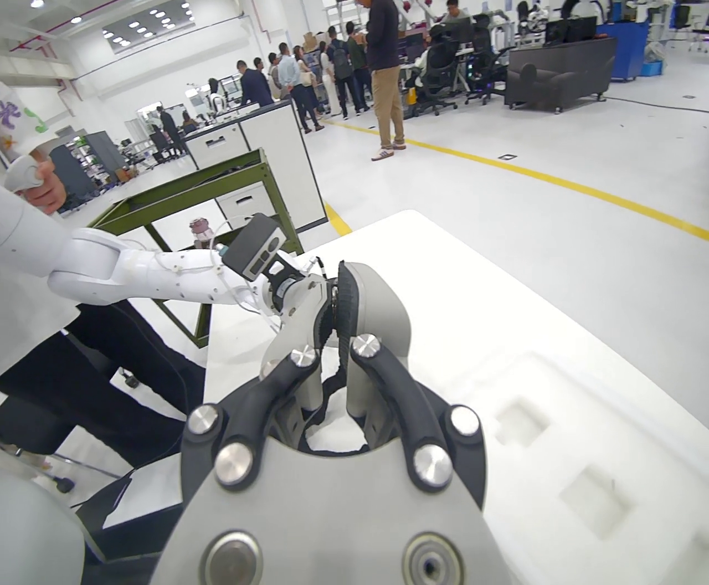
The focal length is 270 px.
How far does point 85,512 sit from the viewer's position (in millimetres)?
583

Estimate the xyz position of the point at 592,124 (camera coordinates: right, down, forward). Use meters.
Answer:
(2.435, -1.536, 2.350)

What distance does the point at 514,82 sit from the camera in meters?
3.074

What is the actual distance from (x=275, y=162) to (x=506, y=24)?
185.50 inches

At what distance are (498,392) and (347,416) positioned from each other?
0.203 meters

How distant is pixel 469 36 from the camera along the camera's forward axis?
371.4cm

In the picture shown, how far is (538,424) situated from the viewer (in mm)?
277

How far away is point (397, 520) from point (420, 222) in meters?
0.692

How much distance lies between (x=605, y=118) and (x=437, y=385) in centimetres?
371.8

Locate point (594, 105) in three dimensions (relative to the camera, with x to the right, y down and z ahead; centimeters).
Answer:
(289.0, -203.7, 274.7)

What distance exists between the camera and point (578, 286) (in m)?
1.126

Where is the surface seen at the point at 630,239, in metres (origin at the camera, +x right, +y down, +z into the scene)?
(1.462, -0.223, 1.230)

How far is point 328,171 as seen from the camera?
127.92 inches

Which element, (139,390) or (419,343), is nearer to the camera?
(419,343)

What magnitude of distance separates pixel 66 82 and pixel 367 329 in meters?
8.747

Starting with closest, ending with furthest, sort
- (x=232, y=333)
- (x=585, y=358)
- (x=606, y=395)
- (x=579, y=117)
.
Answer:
(x=606, y=395) → (x=585, y=358) → (x=232, y=333) → (x=579, y=117)

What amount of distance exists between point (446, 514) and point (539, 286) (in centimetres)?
143.8

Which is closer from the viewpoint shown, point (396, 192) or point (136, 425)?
point (136, 425)

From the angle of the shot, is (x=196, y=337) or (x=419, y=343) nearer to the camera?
(x=419, y=343)

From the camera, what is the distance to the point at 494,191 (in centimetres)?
191.3

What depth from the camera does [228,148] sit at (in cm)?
180.3

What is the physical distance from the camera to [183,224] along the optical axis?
3072 mm

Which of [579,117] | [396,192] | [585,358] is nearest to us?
[585,358]
